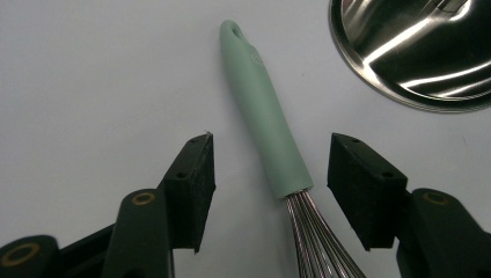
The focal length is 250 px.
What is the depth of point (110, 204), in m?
0.152
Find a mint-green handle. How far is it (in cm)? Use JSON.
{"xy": [287, 173], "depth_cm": 13.0}
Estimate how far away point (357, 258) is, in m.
0.143
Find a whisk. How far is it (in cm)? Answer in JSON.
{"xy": [324, 260], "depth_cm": 12.1}
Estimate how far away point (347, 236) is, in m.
0.146
